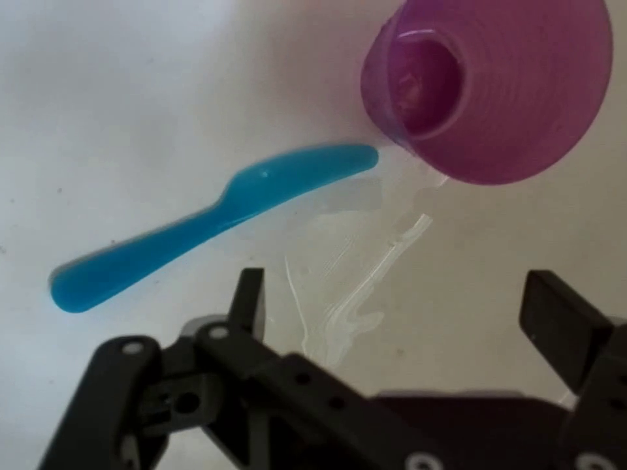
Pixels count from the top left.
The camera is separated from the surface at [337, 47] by 22.8 cm.
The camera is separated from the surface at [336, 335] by 26.5 cm.
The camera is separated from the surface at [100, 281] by 23.3 cm.
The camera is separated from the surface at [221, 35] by 21.8 cm.
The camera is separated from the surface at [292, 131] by 23.4 cm.
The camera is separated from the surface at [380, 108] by 21.6 cm.
